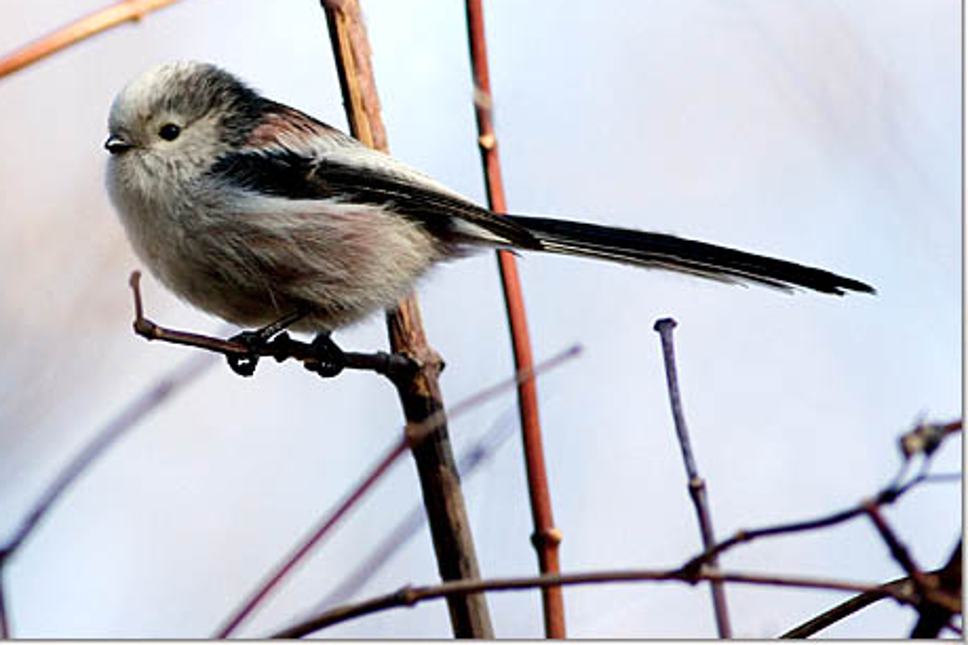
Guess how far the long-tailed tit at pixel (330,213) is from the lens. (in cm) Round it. 39 cm
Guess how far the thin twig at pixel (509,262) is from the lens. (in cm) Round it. 31 cm
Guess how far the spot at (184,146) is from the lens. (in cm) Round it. 39 cm
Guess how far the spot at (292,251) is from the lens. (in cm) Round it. 38 cm
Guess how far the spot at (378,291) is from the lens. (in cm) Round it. 37 cm
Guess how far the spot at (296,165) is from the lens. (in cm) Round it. 39 cm
